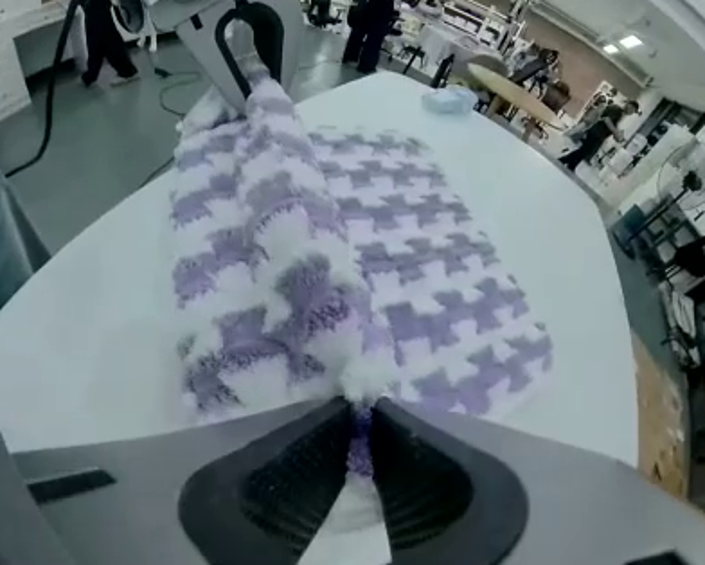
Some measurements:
> Is it the spot at (157, 340) or the spot at (439, 98) that's closer to the camera?
spot at (157, 340)
> What's the length of the vector from the spot at (439, 98) to the spot at (157, 340) (centimeters)? Just the number.
56.8
> Camera-to-spot at (356, 58) range (centimeters)? Just the number.
279.1
> need distance the spot at (441, 148) to the spot at (356, 58)
Measure in centimeters. Just the number.
353.6
